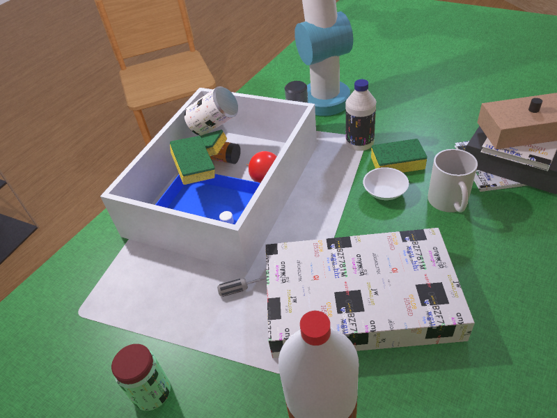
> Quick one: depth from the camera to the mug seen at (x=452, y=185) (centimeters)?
91.2cm.
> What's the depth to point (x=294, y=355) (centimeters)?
49.1cm.
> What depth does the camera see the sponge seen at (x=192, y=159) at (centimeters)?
98.2cm.
